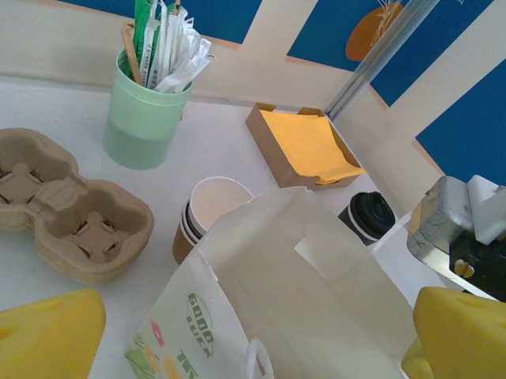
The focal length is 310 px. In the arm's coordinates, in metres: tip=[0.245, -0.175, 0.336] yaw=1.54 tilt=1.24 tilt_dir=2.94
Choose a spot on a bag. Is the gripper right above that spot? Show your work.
Bag: pixel (300, 293)
Spot straight below the gripper: below the image
Offset right in the image ≈ 0.116 m
Offset up in the image ≈ 0.087 m
Image right, in the arm's axes = (cos(yaw), sin(yaw)) = (cos(1.54), sin(1.54)) = (0.031, 1.000)
Image up, in the arm's axes = (-sin(yaw), cos(yaw)) = (-1.000, 0.031)
Move = offset right × image right + offset up × image up = 0.116 × (0.031, 1.000) + 0.087 × (-1.000, 0.031) = (-0.083, 0.119) m
Target = tip + move = (0.245, -0.175) + (-0.083, 0.119) = (0.162, -0.056) m
Distance to move = √((-0.083)² + 0.119²) = 0.145 m
Lined up (within 0.02 m)? 0.145 ≥ 0.02, so no
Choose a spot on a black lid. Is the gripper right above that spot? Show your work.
Black lid: pixel (369, 215)
Spot straight below the gripper: below the image
Offset right in the image ≈ 0.300 m
Offset up in the image ≈ 0.274 m
Image right, in the arm's axes = (cos(yaw), sin(yaw)) = (cos(1.54), sin(1.54)) = (0.031, 1.000)
Image up, in the arm's axes = (-sin(yaw), cos(yaw)) = (-1.000, 0.031)
Move = offset right × image right + offset up × image up = 0.300 × (0.031, 1.000) + 0.274 × (-1.000, 0.031) = (-0.265, 0.308) m
Target = tip + move = (0.245, -0.175) + (-0.265, 0.308) = (-0.020, 0.133) m
Distance to move = √((-0.265)² + 0.308²) = 0.406 m
Lined up (within 0.02 m)? 0.406 ≥ 0.02, so no
